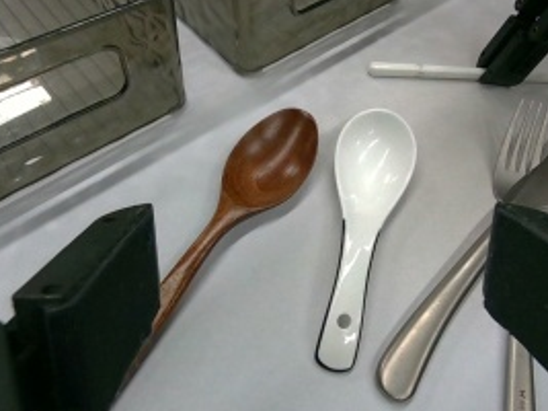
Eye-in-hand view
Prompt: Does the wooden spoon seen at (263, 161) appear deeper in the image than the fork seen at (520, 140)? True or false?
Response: False.

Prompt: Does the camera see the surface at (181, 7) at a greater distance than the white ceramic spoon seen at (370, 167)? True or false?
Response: True.

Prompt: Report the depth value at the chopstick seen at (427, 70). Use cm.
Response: Looks like 28.4 cm.

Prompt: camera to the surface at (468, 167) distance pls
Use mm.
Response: Looks like 251 mm.

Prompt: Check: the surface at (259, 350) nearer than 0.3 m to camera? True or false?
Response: True.

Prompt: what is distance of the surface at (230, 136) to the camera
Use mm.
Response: 253 mm.

